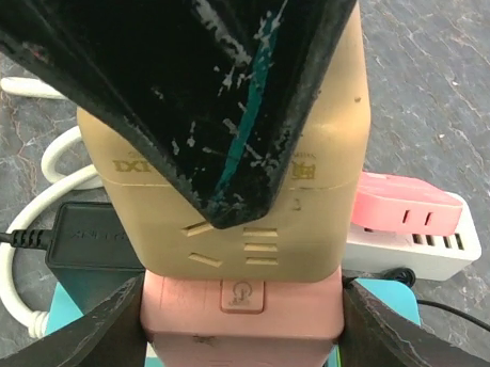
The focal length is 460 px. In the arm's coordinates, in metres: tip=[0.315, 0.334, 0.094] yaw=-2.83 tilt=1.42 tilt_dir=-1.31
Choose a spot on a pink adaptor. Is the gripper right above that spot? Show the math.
Pink adaptor: pixel (237, 331)
Spot straight below the gripper: (244, 288)
Gap right in the image: about -0.006 m
Gap up in the image: about -0.019 m
Image right, in the arm's axes = (cos(yaw), sin(yaw)) = (cos(-2.83), sin(-2.83)) = (-0.952, -0.307)
Image up, in the arm's axes = (-sin(yaw), cos(yaw)) = (0.307, -0.952)
Move = gap right * image right + gap up * image up = -0.006 * (-0.952, -0.307) + (-0.019) * (0.307, -0.952) = (0.000, 0.020) m
Target = tip + move = (0.315, 0.334) + (0.000, 0.020) = (0.315, 0.354) m
Length of the move = sqrt(0.000^2 + 0.020^2) = 0.02000 m
Lined up (within 0.02 m)? 0.02000 >= 0.02, so no
